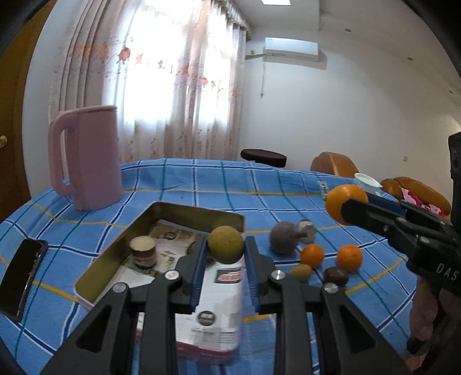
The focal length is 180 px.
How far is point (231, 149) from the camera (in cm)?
242.8
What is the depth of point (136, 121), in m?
1.02
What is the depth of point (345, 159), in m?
1.33
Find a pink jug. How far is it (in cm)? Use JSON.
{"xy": [92, 150], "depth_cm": 26.4}
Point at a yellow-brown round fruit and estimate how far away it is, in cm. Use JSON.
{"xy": [224, 240], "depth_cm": 11.1}
